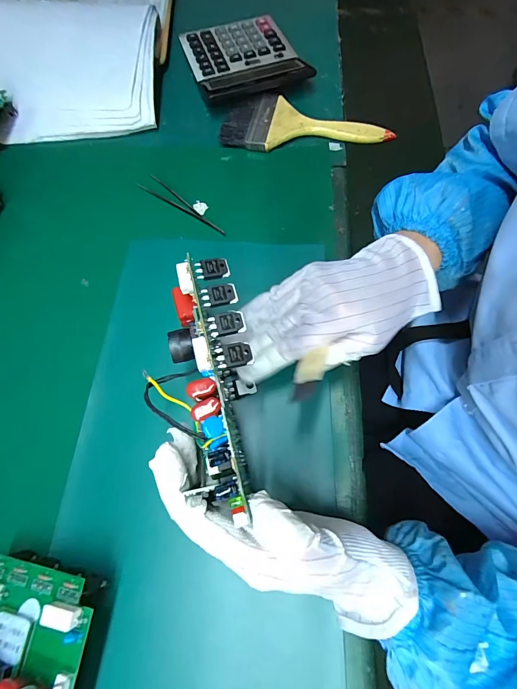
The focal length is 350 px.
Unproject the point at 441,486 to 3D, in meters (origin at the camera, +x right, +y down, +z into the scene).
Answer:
(0.191, 0.145, 0.388)

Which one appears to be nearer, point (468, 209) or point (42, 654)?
point (42, 654)

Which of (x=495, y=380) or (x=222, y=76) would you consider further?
(x=222, y=76)

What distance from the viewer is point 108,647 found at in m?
0.289

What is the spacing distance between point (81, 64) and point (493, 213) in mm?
518

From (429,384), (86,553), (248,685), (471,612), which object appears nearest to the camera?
(471,612)

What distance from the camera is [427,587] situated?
0.240 metres

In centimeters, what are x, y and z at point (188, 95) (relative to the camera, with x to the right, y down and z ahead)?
(-10.0, -35.7, 46.8)

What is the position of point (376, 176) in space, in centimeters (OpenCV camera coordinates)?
(41.9, -60.0, 119.0)

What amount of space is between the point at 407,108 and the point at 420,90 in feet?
0.194

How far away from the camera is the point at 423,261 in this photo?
279mm

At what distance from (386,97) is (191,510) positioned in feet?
4.208

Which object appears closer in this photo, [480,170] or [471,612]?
[471,612]

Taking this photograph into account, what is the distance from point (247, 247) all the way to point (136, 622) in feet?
1.115

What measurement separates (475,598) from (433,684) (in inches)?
2.23

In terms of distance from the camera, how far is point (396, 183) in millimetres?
311

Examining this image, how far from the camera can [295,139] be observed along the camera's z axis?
421mm

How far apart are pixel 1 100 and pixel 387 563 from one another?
0.611 metres

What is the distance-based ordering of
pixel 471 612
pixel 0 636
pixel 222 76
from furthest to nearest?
1. pixel 222 76
2. pixel 0 636
3. pixel 471 612

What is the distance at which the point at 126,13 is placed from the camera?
43.6 centimetres

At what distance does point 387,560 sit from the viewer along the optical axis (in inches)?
9.19

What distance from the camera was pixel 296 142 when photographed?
0.419m

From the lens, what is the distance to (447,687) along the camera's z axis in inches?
8.97
